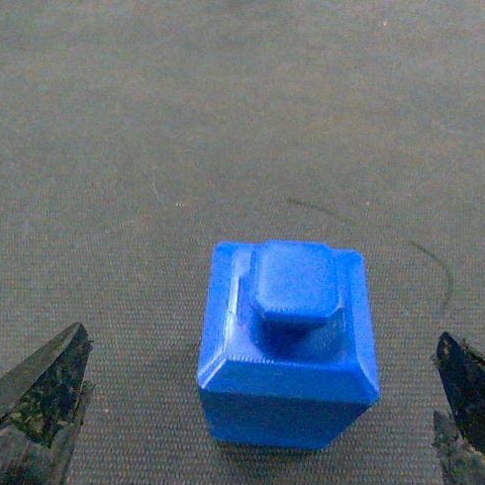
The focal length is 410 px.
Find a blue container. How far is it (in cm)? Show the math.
Location: (288, 366)
Edges: (202, 337), (374, 350)
Size in pixels = sqrt((374 - 202)^2 + (350 - 337)^2) = 172 px
True size ≈ 4.3 cm
Distance from the camera = focal length * true size / size in pixels = 410 * 4.3 / 172 = 10.2 cm
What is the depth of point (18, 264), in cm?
21.3
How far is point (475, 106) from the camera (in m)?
0.312
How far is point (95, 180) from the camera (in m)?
0.253
